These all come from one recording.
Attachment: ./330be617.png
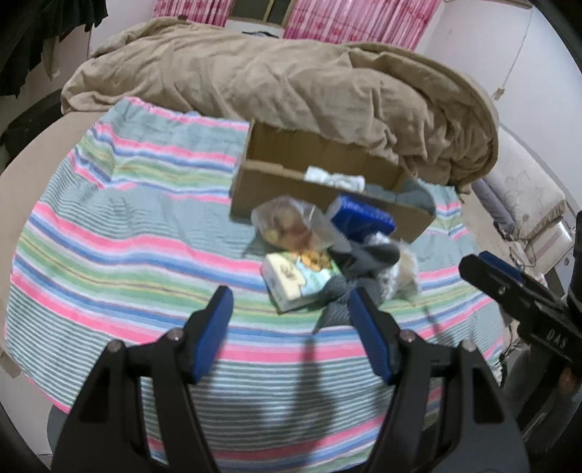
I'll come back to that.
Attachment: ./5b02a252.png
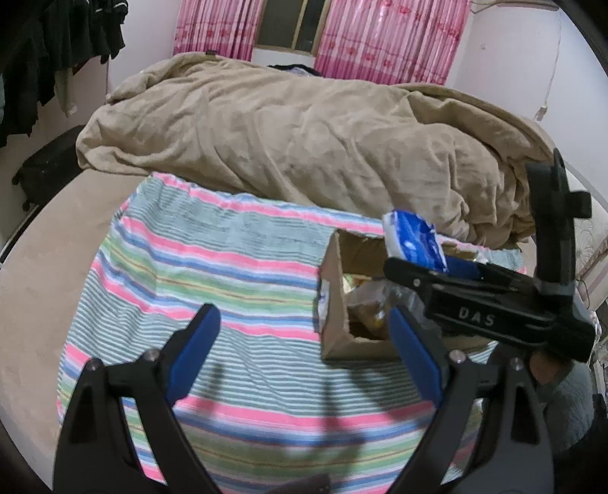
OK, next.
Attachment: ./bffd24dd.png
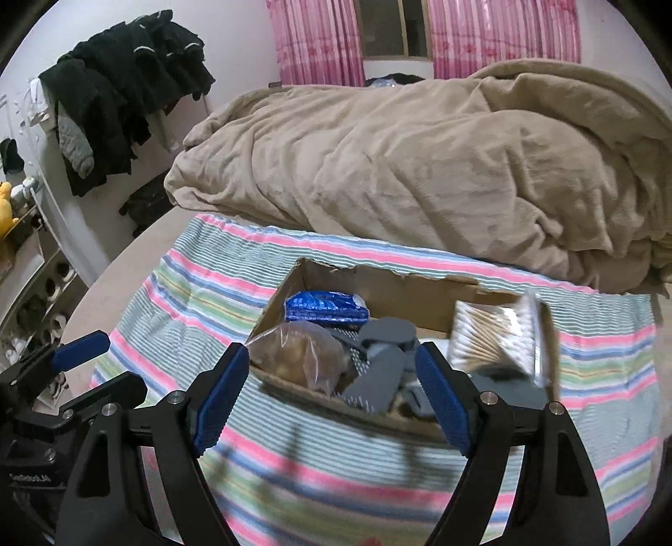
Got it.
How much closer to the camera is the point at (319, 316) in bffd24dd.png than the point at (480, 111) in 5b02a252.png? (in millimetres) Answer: 106
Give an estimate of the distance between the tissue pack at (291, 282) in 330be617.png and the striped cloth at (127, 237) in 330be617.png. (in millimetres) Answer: 166
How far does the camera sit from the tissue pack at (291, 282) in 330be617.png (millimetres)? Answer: 172
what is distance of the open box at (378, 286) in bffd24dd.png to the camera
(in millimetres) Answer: 249
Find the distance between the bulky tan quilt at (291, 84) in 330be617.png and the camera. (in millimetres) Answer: 366
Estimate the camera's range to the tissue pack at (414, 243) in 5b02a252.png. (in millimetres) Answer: 179
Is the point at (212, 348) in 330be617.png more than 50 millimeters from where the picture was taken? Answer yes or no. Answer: yes
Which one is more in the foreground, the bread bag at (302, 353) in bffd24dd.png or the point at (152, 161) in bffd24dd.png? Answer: bread bag at (302, 353) in bffd24dd.png
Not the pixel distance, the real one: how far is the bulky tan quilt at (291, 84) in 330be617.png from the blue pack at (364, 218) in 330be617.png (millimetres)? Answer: 325
